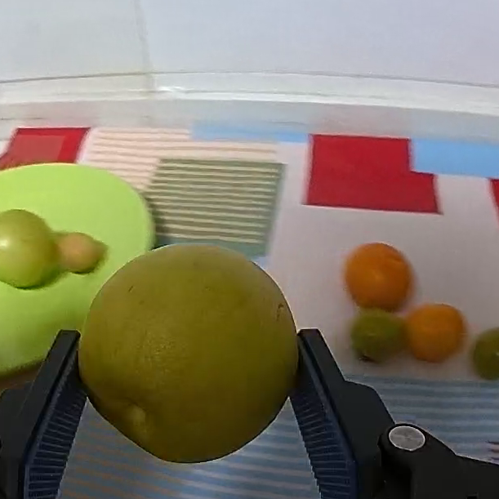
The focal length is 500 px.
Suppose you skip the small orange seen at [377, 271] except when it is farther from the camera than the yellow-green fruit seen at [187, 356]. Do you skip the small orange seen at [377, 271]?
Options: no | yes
no
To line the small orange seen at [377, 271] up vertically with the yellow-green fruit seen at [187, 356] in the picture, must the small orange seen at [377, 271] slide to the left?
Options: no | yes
yes
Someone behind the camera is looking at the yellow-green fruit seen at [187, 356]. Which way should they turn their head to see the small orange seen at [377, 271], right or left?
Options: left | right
right
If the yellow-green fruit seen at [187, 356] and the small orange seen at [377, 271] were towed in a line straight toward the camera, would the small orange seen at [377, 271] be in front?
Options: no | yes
no
